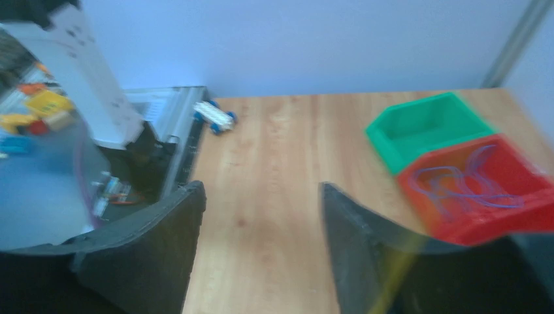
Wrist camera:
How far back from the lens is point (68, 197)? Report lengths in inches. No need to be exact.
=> About 22 in
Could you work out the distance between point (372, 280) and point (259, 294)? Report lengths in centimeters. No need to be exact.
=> About 39 cm
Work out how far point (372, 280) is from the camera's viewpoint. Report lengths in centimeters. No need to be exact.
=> About 7 cm
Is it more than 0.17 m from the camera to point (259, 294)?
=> Yes
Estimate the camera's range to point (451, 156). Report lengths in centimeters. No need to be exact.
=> About 46 cm
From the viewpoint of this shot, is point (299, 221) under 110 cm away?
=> Yes
